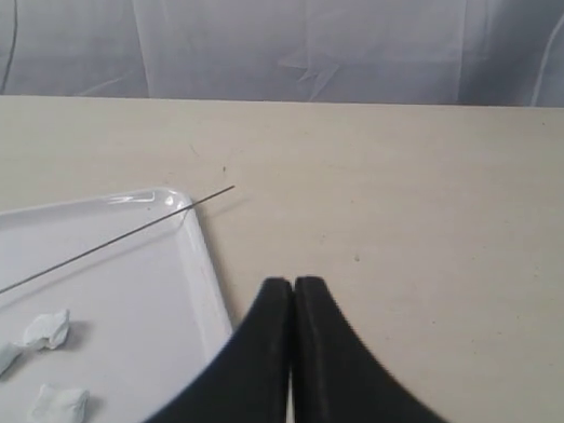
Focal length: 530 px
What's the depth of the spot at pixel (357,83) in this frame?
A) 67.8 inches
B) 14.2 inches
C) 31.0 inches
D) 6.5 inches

C)

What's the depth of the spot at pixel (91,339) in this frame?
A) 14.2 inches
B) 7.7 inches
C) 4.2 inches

A)

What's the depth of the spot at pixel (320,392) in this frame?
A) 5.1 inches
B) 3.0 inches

B)

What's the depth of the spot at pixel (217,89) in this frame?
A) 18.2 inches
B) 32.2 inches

B)

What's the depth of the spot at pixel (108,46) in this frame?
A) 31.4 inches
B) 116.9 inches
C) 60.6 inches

A)

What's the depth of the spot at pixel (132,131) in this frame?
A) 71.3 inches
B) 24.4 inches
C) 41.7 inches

B)

